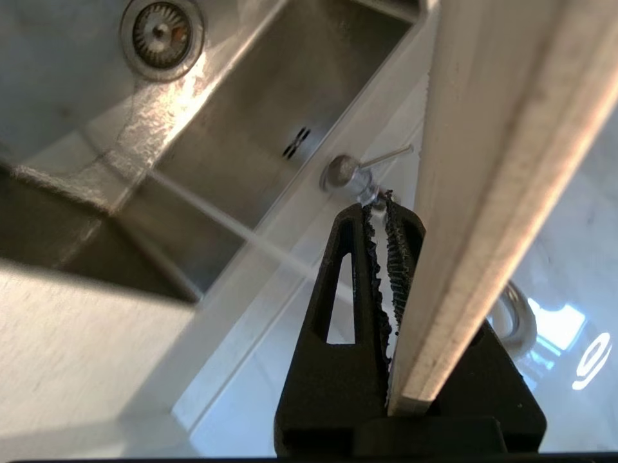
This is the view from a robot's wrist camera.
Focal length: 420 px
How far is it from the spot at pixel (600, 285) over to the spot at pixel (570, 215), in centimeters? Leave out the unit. 9.7
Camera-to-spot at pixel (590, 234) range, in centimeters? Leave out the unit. 51.9
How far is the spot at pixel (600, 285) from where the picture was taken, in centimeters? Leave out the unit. 49.9
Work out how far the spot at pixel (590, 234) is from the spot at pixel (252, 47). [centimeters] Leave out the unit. 53.8
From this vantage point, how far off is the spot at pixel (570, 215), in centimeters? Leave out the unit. 53.2
